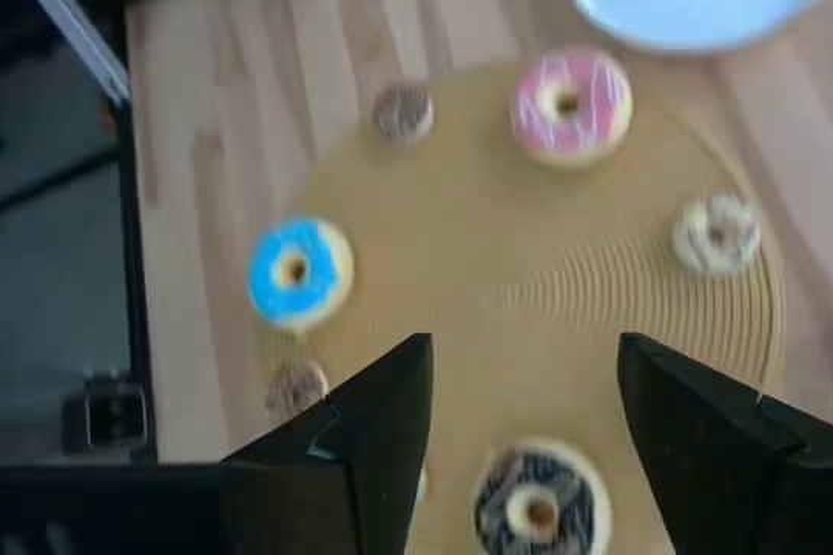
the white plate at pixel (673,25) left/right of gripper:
Right
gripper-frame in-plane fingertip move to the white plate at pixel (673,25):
Right by 4.7 inches, up by 3.8 inches
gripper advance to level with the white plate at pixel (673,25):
11.6 inches
